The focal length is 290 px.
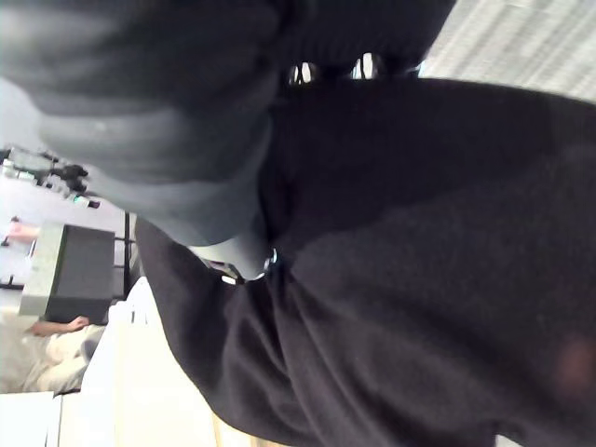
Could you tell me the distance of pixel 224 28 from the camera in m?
0.067

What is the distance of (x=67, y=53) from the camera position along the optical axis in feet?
0.223

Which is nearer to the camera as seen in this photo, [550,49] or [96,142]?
[96,142]

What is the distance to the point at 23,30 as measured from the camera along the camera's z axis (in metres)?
0.065

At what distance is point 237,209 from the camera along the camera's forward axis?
0.092 m

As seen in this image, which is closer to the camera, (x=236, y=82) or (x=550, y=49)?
(x=236, y=82)

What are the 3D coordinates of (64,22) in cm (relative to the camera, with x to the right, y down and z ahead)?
(-4.8, -4.7, 6.3)

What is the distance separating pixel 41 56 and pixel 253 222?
2.67 inches

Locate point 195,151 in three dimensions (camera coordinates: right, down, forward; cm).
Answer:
(-2.7, -2.6, 8.8)

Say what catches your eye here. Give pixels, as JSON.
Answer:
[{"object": "person", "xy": [37, 349]}]

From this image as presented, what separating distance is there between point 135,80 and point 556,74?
0.806 m

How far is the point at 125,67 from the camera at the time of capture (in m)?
0.070

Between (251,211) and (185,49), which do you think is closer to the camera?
(185,49)

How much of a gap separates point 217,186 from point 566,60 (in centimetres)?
81.0

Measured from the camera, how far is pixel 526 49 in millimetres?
615

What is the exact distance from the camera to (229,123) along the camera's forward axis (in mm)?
85

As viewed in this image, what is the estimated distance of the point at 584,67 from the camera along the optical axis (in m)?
0.537

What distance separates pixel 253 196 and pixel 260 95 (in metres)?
0.029
